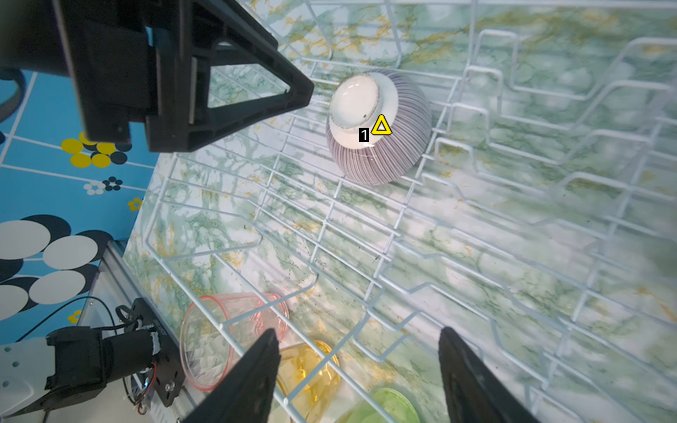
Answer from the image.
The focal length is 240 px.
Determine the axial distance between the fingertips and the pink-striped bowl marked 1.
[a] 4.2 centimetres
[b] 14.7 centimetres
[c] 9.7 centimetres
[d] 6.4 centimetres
b
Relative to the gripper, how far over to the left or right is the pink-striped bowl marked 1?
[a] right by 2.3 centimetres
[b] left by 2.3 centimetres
a
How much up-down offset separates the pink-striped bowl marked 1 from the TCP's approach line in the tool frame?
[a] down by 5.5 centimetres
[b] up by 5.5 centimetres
b
